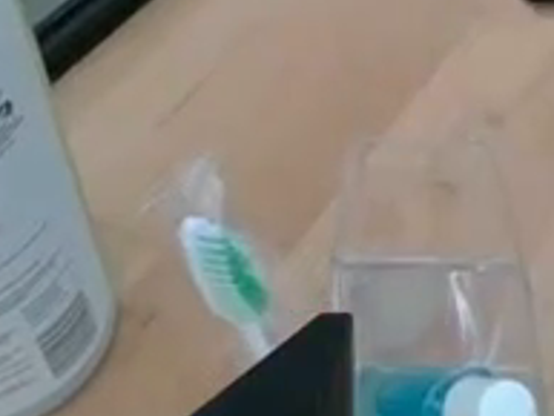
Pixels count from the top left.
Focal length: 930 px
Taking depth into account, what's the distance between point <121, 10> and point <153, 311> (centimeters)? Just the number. 18.6
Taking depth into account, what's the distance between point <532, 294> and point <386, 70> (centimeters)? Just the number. 15.0
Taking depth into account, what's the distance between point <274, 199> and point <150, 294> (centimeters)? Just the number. 7.2
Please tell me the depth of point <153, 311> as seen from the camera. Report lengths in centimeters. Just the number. 40.9
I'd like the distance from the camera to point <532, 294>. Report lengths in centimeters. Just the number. 40.2
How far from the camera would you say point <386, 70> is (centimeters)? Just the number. 48.7
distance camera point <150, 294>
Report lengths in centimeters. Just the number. 41.4
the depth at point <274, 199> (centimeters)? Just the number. 44.0
